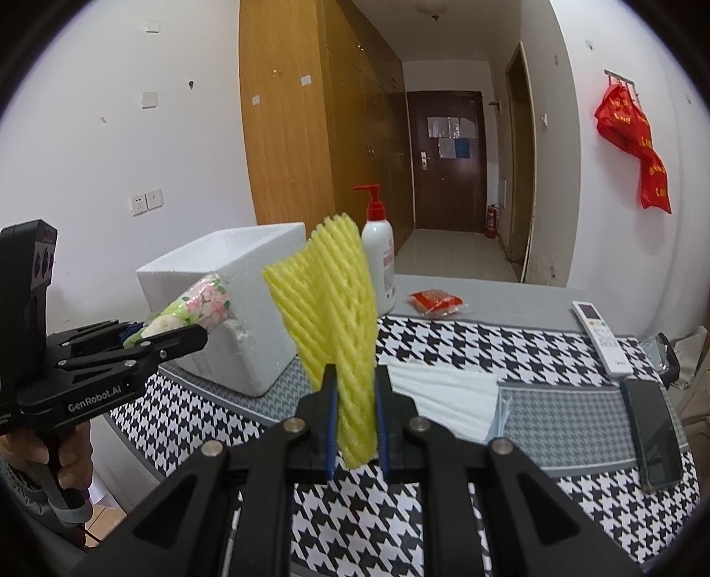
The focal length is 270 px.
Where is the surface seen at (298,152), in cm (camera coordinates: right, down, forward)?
(-32.1, -84.2, 134.3)

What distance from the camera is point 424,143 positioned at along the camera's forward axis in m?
3.16

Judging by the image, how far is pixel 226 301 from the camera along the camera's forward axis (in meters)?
0.19

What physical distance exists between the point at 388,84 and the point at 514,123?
53.35 inches

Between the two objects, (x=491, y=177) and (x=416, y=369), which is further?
(x=491, y=177)

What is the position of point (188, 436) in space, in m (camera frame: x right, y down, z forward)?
(-0.187, 0.150, 0.236)

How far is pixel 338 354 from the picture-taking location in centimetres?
10.7

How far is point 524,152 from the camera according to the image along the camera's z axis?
6.251ft

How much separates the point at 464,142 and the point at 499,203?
37.26 inches

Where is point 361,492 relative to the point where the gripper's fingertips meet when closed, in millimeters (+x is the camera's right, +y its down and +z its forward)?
(4, 121, 56)

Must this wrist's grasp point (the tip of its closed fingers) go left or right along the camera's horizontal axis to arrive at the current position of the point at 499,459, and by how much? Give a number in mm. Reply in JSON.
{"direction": "right", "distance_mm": 38}

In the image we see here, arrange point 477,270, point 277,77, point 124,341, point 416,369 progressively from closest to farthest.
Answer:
point 124,341
point 416,369
point 277,77
point 477,270

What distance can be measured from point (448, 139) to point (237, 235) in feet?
12.00

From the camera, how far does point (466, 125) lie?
283.5 cm

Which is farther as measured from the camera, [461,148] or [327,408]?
[461,148]

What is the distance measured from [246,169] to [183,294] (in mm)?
1656

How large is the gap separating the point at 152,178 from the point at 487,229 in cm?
360.9

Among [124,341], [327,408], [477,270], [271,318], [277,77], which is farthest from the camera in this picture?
[477,270]

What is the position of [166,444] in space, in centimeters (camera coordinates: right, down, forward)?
(-21.5, 16.2, 22.1)

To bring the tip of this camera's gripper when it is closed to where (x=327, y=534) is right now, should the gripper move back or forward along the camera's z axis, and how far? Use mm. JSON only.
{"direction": "forward", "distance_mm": 22}

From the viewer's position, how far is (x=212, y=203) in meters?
1.29

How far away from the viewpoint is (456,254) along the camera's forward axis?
2782 mm

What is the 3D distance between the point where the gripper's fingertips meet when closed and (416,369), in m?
0.14

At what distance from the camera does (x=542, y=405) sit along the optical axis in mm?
230

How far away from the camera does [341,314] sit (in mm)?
112

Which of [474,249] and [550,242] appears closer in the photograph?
[550,242]

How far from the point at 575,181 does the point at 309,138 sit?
1.39 metres
